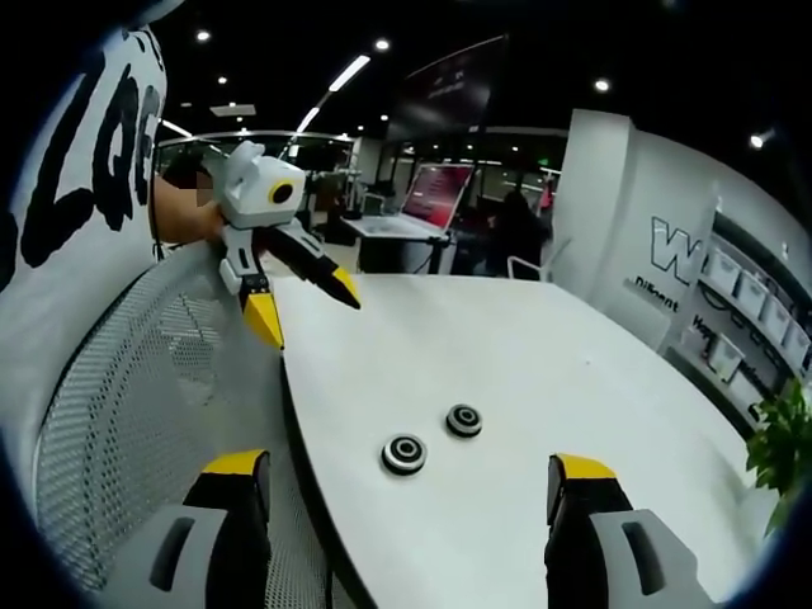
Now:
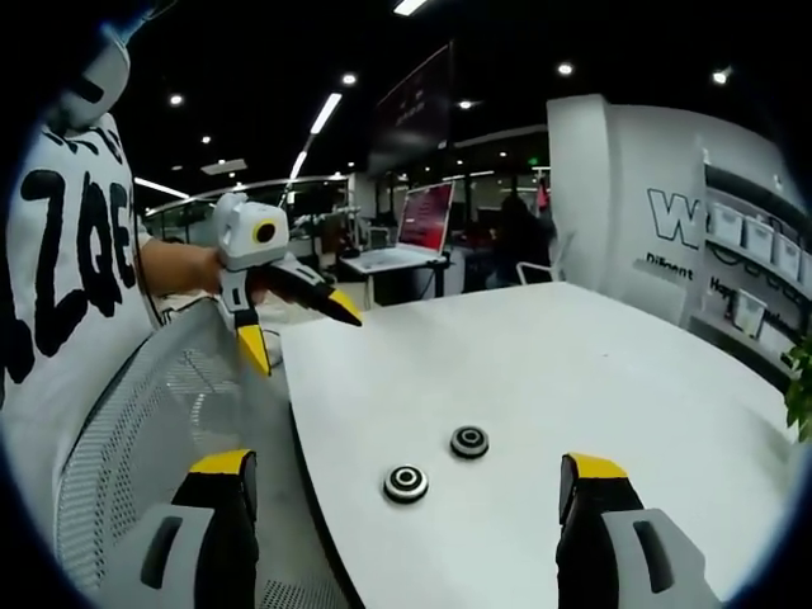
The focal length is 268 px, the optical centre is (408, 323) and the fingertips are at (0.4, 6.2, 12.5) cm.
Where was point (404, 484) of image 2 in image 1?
[403, 454]
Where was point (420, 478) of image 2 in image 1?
[420, 451]
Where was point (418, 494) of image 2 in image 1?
[416, 466]
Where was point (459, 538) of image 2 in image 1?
[454, 516]
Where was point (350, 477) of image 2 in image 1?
[346, 442]
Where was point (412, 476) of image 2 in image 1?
[413, 448]
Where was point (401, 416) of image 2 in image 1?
[397, 386]
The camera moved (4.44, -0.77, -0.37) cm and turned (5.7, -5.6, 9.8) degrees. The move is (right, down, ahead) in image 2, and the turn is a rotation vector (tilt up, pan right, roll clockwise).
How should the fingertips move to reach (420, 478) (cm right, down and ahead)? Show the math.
In image 1: (420, 451)
Lens distortion: large, but it has little effect on this depth
With the camera's turn undone = (420, 451) rotated by (-5.7, 5.6, -9.8) degrees = (473, 481)
Shift in x = 473 - 420 = 53 px
Pixels from centre = 473 - 408 = 65 px
Depth = (focal length · move right - pixels from centre · move ahead) / shift = (268 · 4.44 - 65 · (-0.37)) / 53 = (1189.92 - (-24.05)) / 53 = 1213.97 / 53 = 22.9 cm
Right of the camera ≈ 1.2 cm
Down from the camera ≈ 15.1 cm
From the fingertips = (right, down, depth) - fingertips = (1.2, 15.1, 22.9) - (0.4, 6.2, 12.5) = (0.8, 8.9, 10.4) cm
Would closing now pinch that exact spot? no
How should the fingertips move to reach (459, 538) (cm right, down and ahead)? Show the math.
In image 1: (454, 516)
Lens distortion: large, but it has little effect on this depth
With the camera's turn undone = (454, 516) rotated by (-5.7, 5.6, -9.8) degrees = (525, 552)
Shift in x = 525 - 459 = 66 px
Pixels from centre = 525 - 408 = 117 px
Depth = (focal length · move right - pixels from centre · move ahead) / shift = (268 · 4.44 - 117 · (-0.37)) / 66 = (1189.92 - (-43.29)) / 66 = 1233.21 / 66 = 18.7 cm
Right of the camera ≈ 4.7 cm
Down from the camera ≈ 20.0 cm
From the fingertips = (right, down, depth) - fingertips = (4.7, 20.0, 18.7) - (0.4, 6.2, 12.5) = (4.3, 13.8, 6.2) cm
Would closing now pinch that exact spot? no
